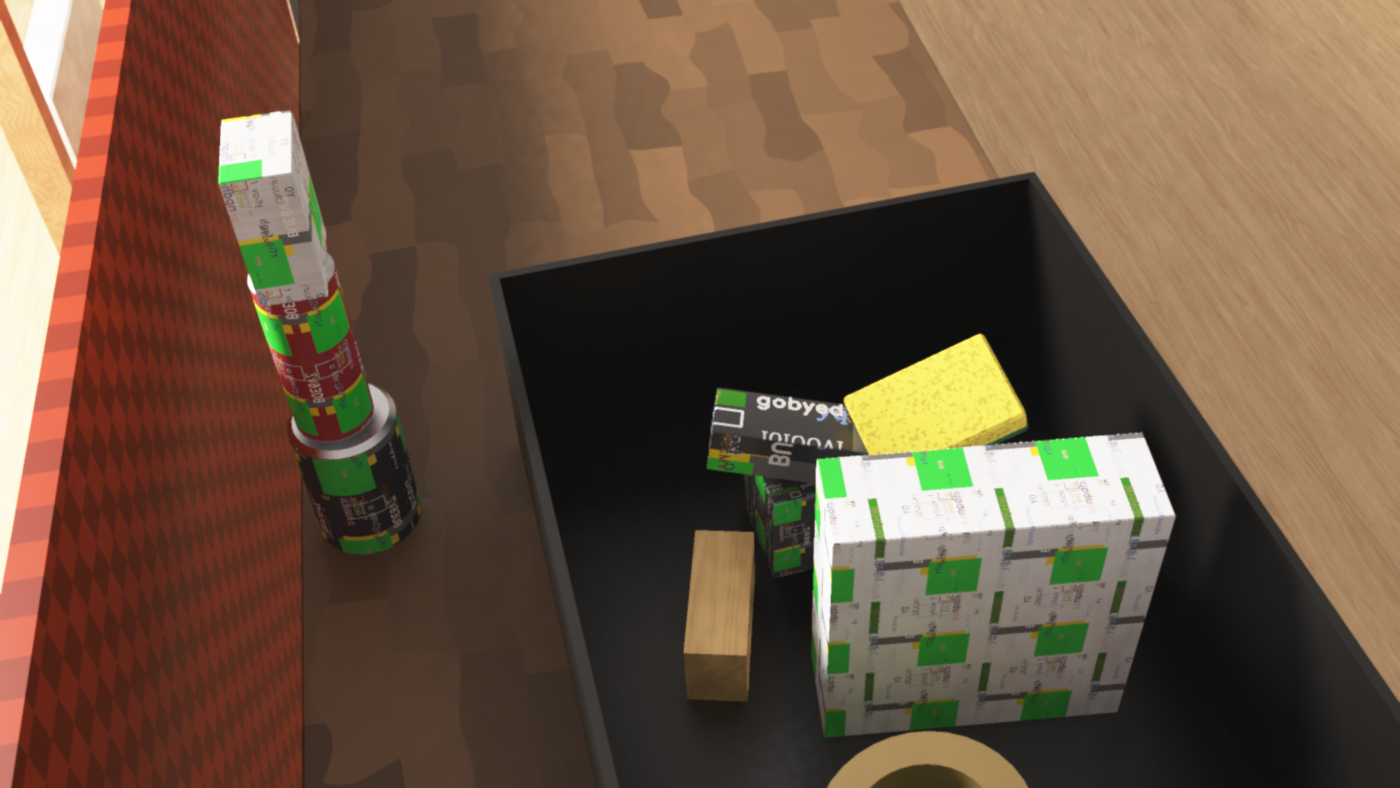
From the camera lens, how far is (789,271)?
3.500 ft

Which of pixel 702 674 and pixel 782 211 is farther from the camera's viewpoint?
pixel 782 211

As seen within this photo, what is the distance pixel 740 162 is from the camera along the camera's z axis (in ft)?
4.498

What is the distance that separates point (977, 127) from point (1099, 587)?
169.9cm

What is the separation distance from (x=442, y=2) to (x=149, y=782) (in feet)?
3.223

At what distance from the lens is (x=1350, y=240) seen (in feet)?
7.208

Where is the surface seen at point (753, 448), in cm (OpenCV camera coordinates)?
(3.4, 3.5, 94.4)

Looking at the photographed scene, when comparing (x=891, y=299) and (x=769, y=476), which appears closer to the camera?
(x=769, y=476)

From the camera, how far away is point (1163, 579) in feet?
3.200

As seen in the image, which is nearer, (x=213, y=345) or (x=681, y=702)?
(x=681, y=702)

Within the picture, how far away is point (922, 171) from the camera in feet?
4.433

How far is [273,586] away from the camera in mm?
1315

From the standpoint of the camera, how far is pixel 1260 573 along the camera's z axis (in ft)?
2.777

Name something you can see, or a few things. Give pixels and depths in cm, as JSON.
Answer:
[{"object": "box", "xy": [273, 208], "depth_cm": 83.4}, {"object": "sponge", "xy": [940, 404], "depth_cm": 91.9}]

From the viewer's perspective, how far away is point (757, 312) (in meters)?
1.087

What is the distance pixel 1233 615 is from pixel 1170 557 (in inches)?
3.00

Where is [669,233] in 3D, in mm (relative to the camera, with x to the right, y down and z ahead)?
(-27, -142, 1302)

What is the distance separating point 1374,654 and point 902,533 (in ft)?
3.703
